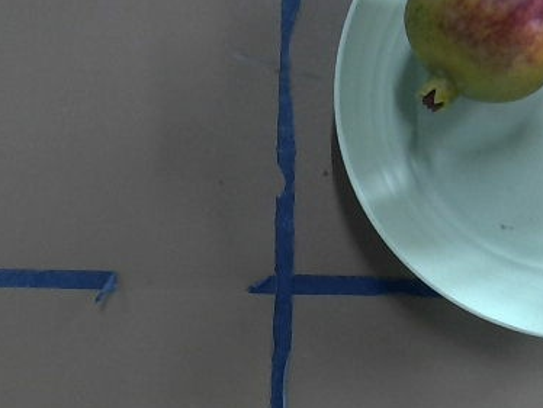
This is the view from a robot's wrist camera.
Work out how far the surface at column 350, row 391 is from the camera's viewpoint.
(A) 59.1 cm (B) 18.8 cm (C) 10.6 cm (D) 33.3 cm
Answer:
(D) 33.3 cm
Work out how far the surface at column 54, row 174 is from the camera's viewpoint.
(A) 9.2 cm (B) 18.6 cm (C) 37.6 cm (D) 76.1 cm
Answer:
(C) 37.6 cm
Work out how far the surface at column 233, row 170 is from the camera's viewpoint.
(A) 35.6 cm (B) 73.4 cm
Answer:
(A) 35.6 cm
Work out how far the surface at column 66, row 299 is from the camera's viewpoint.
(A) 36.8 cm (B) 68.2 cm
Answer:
(A) 36.8 cm
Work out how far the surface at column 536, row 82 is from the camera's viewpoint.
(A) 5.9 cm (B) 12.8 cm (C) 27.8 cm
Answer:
(C) 27.8 cm
